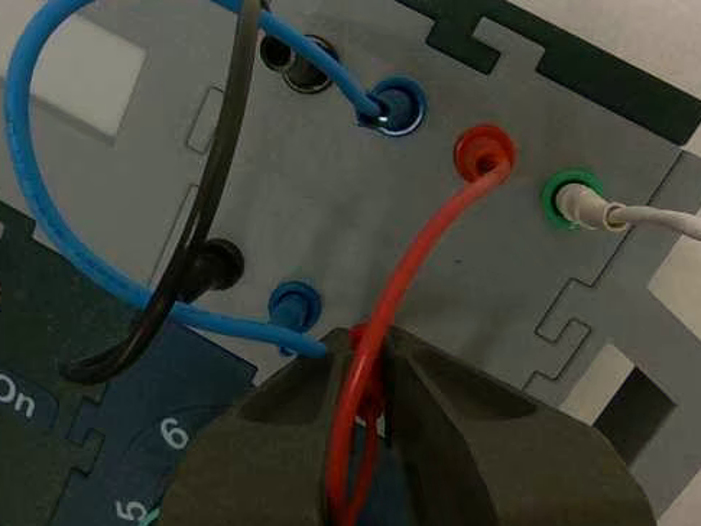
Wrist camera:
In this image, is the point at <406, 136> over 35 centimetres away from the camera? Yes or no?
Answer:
No.
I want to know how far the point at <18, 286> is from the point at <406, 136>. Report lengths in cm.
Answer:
12.0 centimetres.
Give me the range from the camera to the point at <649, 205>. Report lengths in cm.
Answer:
14.3 centimetres.
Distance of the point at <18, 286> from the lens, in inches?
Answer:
6.9 inches.
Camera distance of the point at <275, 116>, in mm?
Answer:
151 millimetres.
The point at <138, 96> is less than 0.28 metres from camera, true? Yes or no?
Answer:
Yes.
